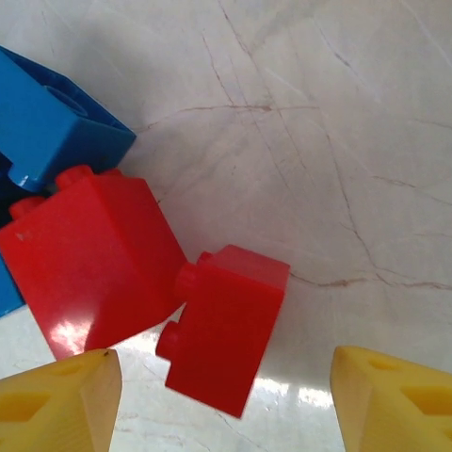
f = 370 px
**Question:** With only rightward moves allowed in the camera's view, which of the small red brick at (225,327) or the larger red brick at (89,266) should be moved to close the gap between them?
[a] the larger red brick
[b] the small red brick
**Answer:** a

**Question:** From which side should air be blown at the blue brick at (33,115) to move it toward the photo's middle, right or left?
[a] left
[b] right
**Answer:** a

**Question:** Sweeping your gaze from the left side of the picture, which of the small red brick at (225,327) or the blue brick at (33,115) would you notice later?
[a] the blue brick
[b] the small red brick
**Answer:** b

